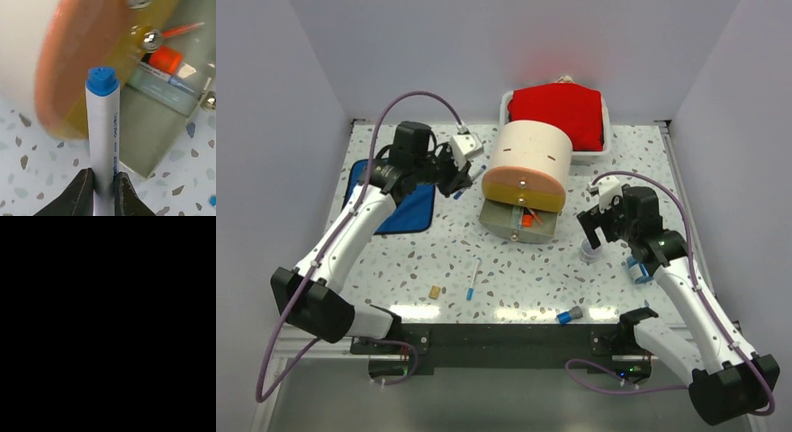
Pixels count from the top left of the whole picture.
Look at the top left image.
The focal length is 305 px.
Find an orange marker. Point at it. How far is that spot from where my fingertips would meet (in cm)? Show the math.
Where the fingertips would meet: pixel (104, 177), depth ~ 14.8 cm
Orange marker: pixel (164, 59), depth ~ 36.3 cm
Forward = object depth - fingertip depth = 36.3 - 14.8 = 21.5 cm
Right of the fingertips ~ 6.0 cm
Down from the fingertips ~ -10.5 cm
Distance = sqrt(forward**2 + right**2 + down**2) = sqrt(21.5**2 + 6.0**2 + (-10.5)**2) = 24.7 cm
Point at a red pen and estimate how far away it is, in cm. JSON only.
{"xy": [182, 31], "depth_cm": 35.3}
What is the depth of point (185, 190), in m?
0.376
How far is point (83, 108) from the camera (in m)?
0.243
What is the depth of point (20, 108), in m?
0.220
